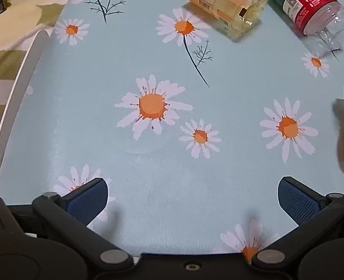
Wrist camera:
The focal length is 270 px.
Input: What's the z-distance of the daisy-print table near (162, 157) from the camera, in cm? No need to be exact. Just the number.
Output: 22
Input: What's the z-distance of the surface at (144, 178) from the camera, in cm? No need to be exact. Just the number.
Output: 21
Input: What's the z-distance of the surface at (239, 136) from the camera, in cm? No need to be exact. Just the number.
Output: 23
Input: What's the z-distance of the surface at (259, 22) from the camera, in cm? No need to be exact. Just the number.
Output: 28
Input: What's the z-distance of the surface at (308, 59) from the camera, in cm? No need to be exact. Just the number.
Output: 27
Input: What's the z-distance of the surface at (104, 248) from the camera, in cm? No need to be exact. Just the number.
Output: 7
